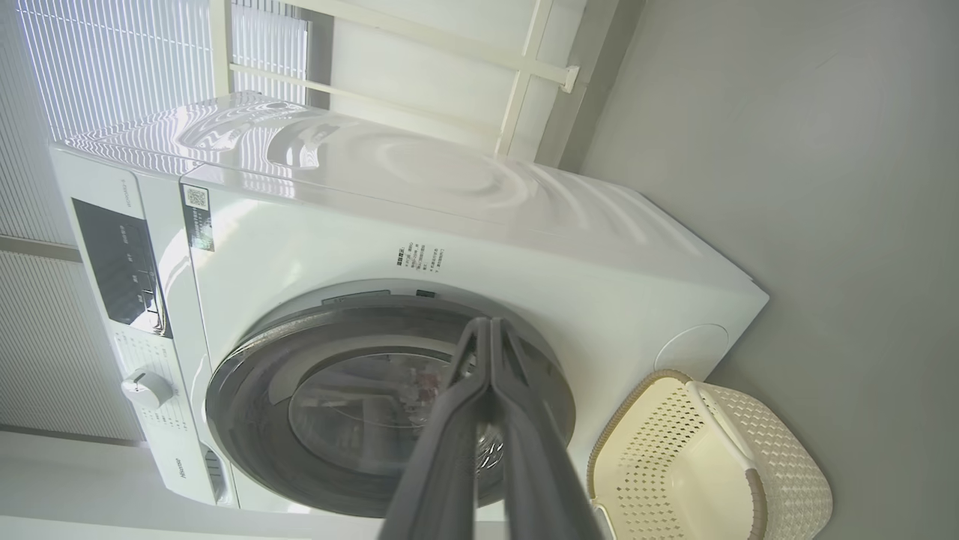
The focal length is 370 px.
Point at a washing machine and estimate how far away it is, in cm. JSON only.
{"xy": [304, 237], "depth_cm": 37.3}
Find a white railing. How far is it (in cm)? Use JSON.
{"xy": [521, 61], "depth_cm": 113.3}
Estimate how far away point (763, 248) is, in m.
0.521
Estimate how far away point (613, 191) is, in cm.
81.3
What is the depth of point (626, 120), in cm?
93.3
